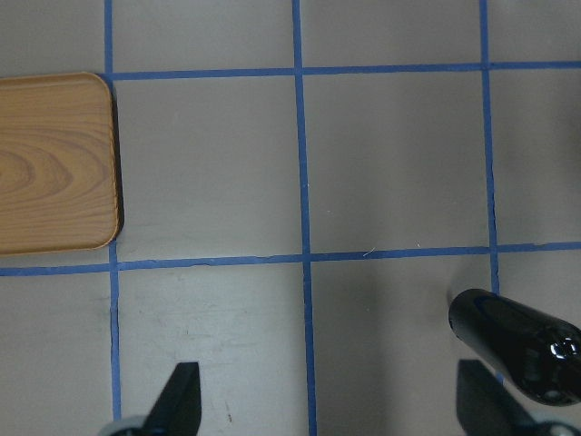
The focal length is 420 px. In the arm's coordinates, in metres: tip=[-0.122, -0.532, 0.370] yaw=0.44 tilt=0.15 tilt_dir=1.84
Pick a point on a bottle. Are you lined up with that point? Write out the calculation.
Bottle: pixel (527, 344)
Where the gripper would land: (295, 276)
Gap right in the image ≈ 0.190 m
Gap up in the image ≈ -0.042 m
Image right, in the arm's axes = (cos(yaw), sin(yaw)) = (cos(0.44), sin(0.44)) = (0.905, 0.426)
Image up, in the arm's axes = (-sin(yaw), cos(yaw)) = (-0.426, 0.905)
Move = gap right × image right + gap up × image up = 0.190 × (0.905, 0.426) + (-0.042) × (-0.426, 0.905) = (0.190, 0.043) m
Goal = tip + move = (-0.122, -0.532) + (0.190, 0.043) = (0.068, -0.489) m
Length of the move = √(0.190² + 0.043²) = 0.195 m
Lined up (within 0.02 m)? 0.195 ≥ 0.02, so no
